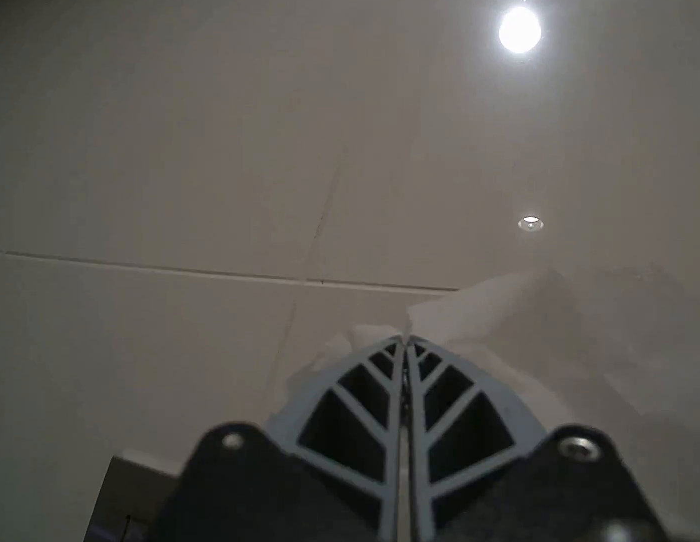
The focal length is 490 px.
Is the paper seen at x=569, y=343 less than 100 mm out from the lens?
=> No.
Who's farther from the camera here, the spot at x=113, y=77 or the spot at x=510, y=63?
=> The spot at x=113, y=77.
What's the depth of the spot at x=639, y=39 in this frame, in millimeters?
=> 306 mm.
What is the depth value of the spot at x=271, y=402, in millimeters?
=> 269 mm.
